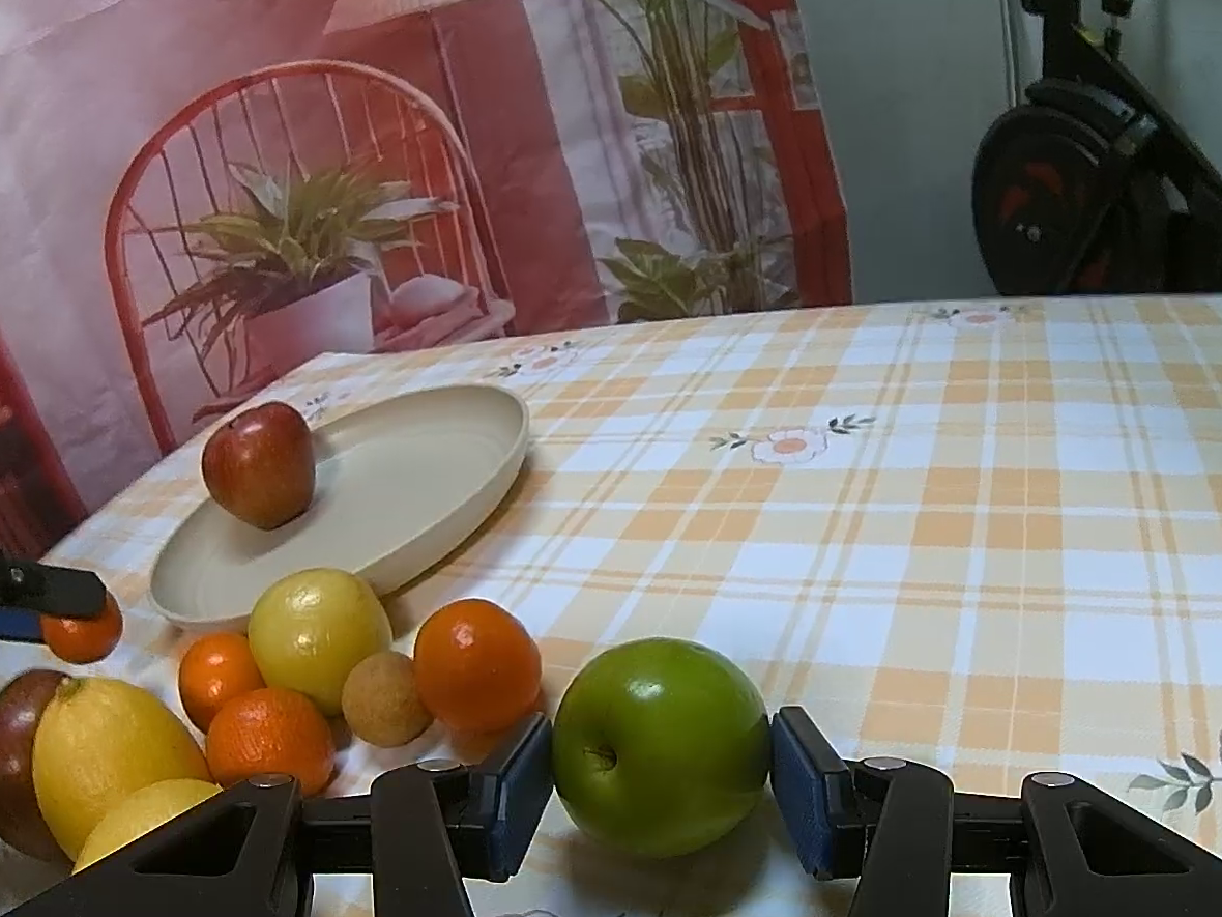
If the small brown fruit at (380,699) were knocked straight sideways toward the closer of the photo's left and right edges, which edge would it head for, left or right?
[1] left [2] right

1

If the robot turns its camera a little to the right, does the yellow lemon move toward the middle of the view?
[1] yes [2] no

2

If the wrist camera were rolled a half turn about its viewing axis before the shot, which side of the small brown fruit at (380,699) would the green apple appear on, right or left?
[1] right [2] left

2

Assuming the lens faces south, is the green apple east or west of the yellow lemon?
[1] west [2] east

1

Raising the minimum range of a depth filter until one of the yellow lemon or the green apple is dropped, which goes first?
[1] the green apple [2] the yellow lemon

1

